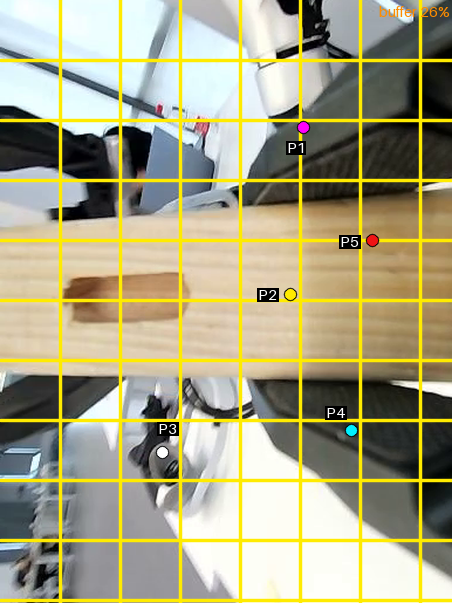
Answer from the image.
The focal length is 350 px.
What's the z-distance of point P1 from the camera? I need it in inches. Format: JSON {"estimate_in": 2.5}
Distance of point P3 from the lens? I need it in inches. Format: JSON {"estimate_in": 31.4}
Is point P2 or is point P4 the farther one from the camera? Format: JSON {"estimate": "point P2"}
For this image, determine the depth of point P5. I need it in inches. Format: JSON {"estimate_in": 3.0}
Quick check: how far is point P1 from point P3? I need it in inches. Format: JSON {"estimate_in": 33.0}
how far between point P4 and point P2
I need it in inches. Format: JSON {"estimate_in": 1.3}
